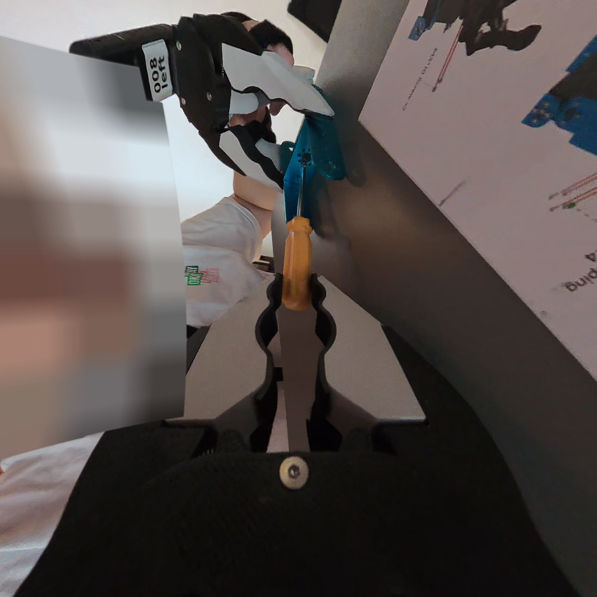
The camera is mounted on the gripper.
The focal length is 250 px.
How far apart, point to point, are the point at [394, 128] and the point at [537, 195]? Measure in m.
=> 0.086 metres.
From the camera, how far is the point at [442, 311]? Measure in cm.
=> 9.0 centimetres.
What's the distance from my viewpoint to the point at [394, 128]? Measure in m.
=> 0.128 metres.
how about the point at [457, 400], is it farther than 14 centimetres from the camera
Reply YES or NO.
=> NO.
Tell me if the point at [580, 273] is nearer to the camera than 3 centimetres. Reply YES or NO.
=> NO.
